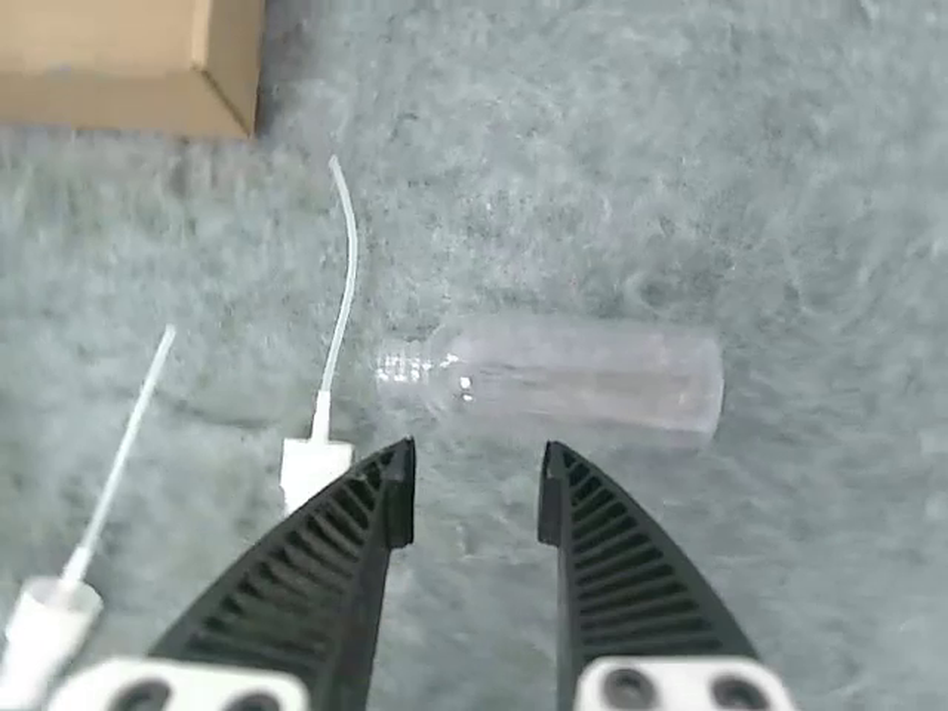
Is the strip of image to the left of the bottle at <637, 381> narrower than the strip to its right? no
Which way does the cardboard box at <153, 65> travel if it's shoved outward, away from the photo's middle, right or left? left
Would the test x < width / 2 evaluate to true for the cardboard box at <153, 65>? yes
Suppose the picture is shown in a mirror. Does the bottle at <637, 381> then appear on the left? yes
